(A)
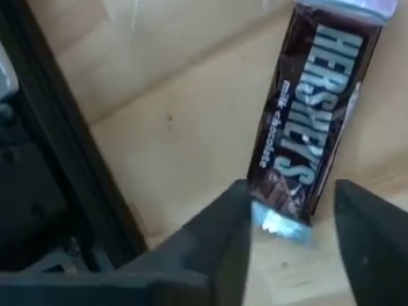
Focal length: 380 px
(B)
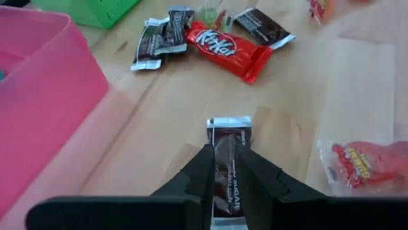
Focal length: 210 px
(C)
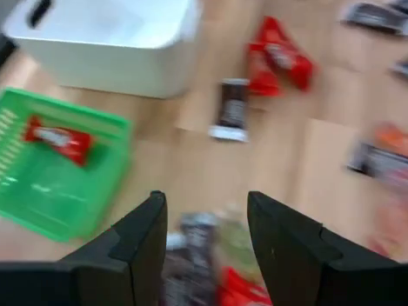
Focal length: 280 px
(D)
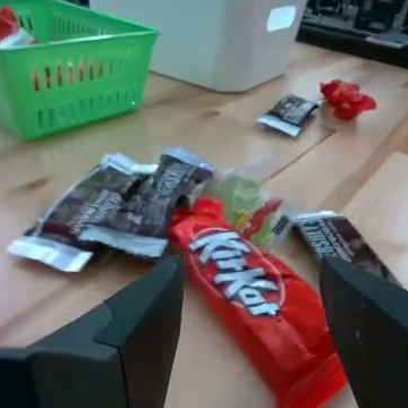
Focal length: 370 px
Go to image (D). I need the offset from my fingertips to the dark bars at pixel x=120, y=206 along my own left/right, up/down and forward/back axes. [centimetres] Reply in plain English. Travel 5.3 centimeters to the left, 0.1 centimeters up and 5.3 centimeters forward.
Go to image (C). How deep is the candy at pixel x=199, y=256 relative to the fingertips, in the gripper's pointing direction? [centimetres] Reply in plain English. About 8.9 centimeters along the axis.
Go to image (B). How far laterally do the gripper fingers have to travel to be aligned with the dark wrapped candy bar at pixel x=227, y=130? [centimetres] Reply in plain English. 0.5 centimeters to the right to line up with the dark wrapped candy bar at pixel x=227, y=130.
